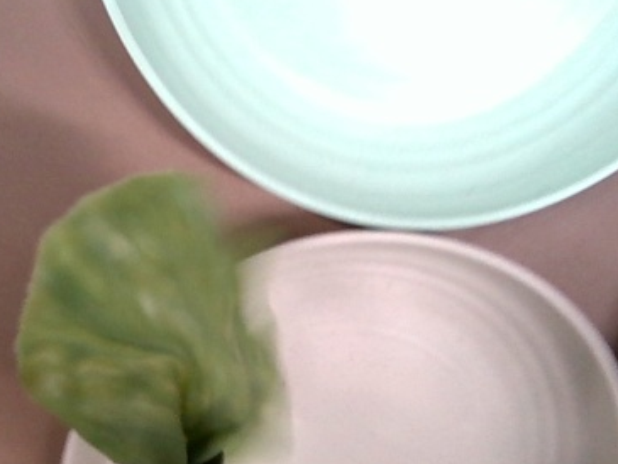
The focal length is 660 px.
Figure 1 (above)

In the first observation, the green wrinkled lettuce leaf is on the left.
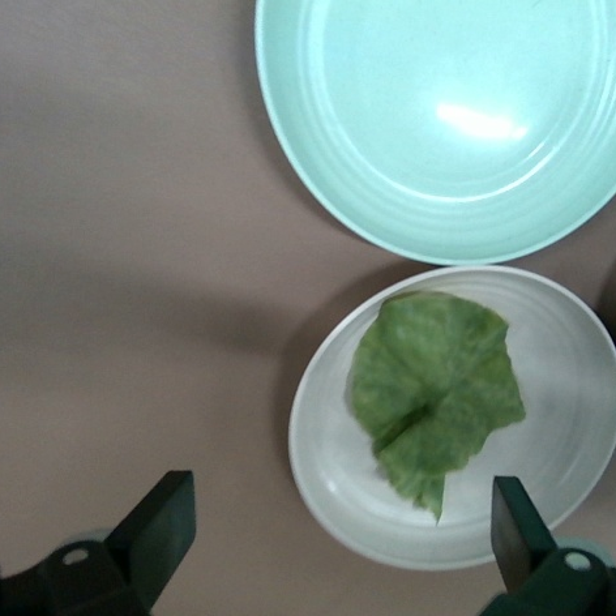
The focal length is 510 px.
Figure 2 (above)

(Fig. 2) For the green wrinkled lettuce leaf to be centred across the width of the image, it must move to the left.
